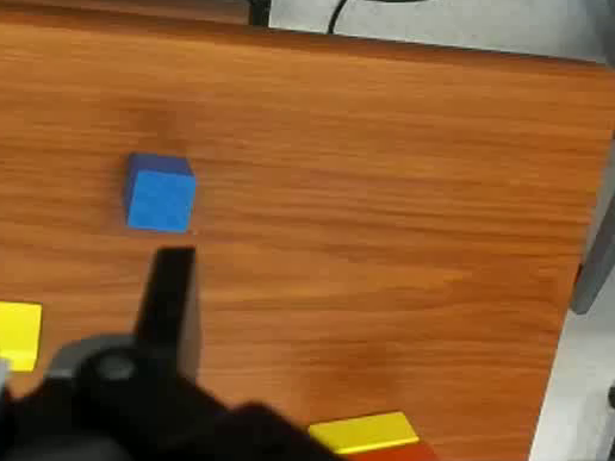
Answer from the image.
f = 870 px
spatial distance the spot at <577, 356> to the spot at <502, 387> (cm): 112.6
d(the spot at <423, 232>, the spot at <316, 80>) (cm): 11.5
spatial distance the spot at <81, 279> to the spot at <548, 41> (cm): 108.1
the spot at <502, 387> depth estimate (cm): 57.0
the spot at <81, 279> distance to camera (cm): 46.3
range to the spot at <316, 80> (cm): 45.5
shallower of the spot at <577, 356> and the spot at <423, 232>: spot at <423, 232>
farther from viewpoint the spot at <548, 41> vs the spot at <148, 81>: spot at <548, 41>
